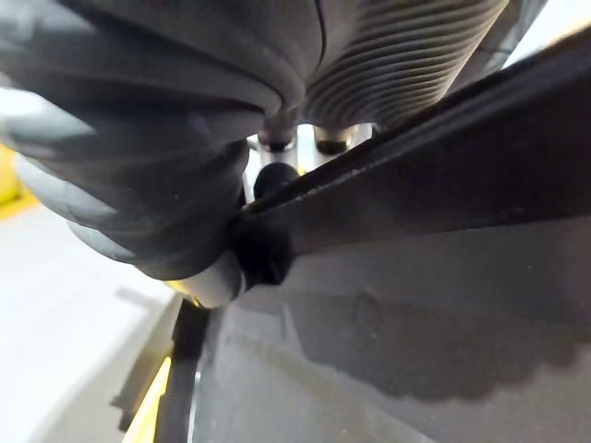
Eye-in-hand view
How far into the scene is the housing near (x=416, y=305), counting from the camera?
[1] 1.5 cm [2] 6.9 cm [3] 3.2 cm [4] 14.7 cm
[2]
farther from camera: the spot at (x=143, y=58) than the spot at (x=368, y=222)?
[1] Yes [2] No
[2]
What's the straight distance from the housing near (x=416, y=305) over to the spot at (x=434, y=402), in cm?
2.5 cm
At what distance from the camera does the spot at (x=434, y=402) appear?
[1] 4.0 cm [2] 6.9 cm
[2]
I need the actual distance from the spot at (x=403, y=381) to the spot at (x=143, y=58), not the on-screen one.
[1] 4.9 cm [2] 9.0 cm
[2]
What's the depth of the spot at (x=403, y=381) in this frame?
[1] 15.0 cm [2] 7.3 cm
[2]
How far off is the spot at (x=525, y=256) from whoever took this picture?
[1] 5.3 cm [2] 3.4 cm
[1]
Estimate the camera's range to the spot at (x=478, y=382).
[1] 9.9 cm [2] 4.0 cm [3] 6.3 cm [4] 2.6 cm
[3]
